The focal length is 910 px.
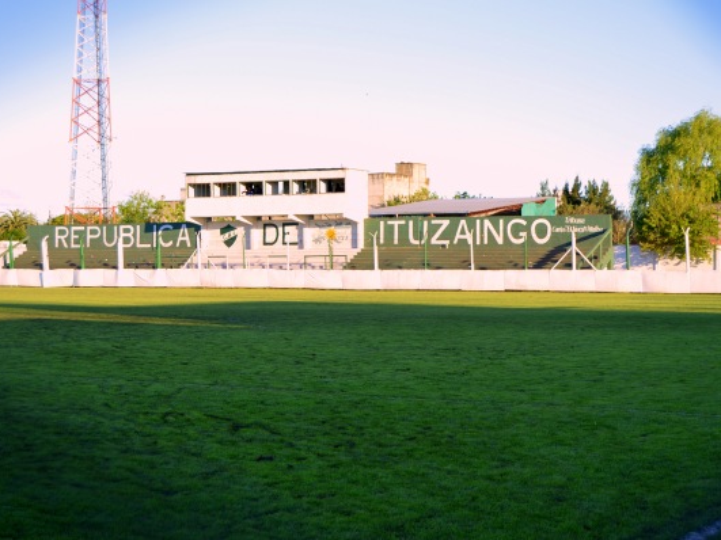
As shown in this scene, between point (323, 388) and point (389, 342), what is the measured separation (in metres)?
4.96

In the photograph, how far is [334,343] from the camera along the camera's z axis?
13709mm

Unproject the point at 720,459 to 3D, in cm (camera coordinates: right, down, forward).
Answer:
(239, 126, 606)

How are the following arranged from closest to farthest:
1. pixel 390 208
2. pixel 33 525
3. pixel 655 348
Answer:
pixel 33 525 < pixel 655 348 < pixel 390 208

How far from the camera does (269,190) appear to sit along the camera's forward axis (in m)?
63.7

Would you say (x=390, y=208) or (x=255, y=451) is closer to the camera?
(x=255, y=451)

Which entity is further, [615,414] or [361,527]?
[615,414]

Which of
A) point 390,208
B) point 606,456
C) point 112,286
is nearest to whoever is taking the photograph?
point 606,456

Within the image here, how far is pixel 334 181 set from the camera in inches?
2427

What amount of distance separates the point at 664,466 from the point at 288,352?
7.20 m

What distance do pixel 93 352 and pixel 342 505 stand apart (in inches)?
320

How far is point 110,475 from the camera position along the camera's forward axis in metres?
5.57

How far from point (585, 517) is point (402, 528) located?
1.00m

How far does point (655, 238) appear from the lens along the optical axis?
54.6m

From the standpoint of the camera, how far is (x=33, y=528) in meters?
4.53

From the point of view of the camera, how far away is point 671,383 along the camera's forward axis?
31.3 feet

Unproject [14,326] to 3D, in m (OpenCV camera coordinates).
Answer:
(-6.39, 1.04, 16.74)

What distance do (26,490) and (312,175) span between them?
5784 centimetres

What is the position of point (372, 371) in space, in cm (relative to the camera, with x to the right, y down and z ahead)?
(14, 118, 1056)

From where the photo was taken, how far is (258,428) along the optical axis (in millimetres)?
7116

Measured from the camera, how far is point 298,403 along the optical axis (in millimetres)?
8215

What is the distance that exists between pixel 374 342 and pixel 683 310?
37.9 feet

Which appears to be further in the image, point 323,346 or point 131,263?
point 131,263
